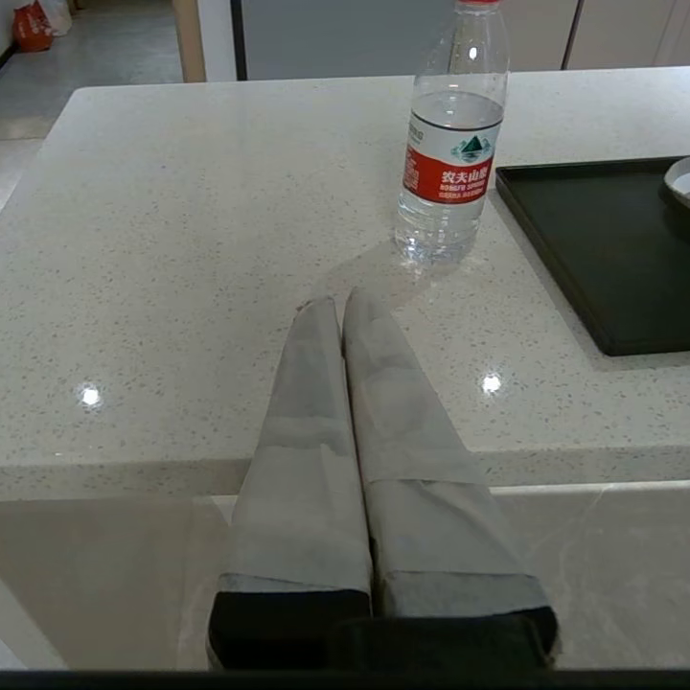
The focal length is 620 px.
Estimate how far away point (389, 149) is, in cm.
64.3
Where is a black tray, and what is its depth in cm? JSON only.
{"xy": [667, 295], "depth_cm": 44.6}
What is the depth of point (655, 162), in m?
0.574
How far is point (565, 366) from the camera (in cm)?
40.6
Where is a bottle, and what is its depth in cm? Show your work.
Location: (462, 80)
Edges: (409, 124), (498, 135)
Size in pixels = sqrt((498 - 409)**2 + (135 - 124)**2) = 90 px
Real size ~ 6.0 cm
Distance from the camera = focal length * real size / size in pixels = 620 * 6.0 / 90 = 41.3 cm
